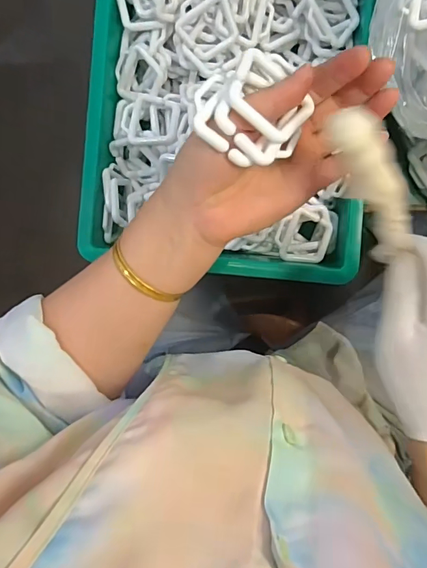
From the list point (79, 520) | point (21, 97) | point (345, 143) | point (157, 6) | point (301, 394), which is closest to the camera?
point (79, 520)

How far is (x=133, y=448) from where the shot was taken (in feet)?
0.728

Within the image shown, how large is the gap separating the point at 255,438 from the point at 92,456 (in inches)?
3.40

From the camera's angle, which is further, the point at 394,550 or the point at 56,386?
the point at 56,386

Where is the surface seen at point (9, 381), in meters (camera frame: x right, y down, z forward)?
(-0.133, 0.063, 0.298)

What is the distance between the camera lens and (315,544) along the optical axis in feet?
0.730

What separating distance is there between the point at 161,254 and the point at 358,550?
19.5 cm

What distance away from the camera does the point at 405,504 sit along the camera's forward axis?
0.809 feet

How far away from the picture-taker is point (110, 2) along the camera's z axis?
39.2cm

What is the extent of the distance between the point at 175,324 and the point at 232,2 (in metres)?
0.377

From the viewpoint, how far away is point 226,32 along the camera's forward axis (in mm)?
382

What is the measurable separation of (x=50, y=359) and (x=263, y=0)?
0.360 m

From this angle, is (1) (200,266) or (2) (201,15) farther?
(2) (201,15)

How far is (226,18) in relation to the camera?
1.235ft

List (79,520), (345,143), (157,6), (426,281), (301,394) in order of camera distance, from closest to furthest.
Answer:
(79,520) → (345,143) → (426,281) → (301,394) → (157,6)

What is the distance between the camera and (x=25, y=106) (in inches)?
55.21

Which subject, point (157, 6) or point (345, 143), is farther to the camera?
point (157, 6)

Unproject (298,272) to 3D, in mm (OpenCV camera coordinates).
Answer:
(81, -12, 404)

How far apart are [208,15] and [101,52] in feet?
0.353

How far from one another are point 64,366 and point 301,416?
0.161 m

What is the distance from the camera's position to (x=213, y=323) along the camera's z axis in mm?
597

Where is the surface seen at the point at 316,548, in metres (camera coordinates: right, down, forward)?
(0.051, 0.128, 0.221)

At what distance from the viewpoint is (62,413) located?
30.4 cm
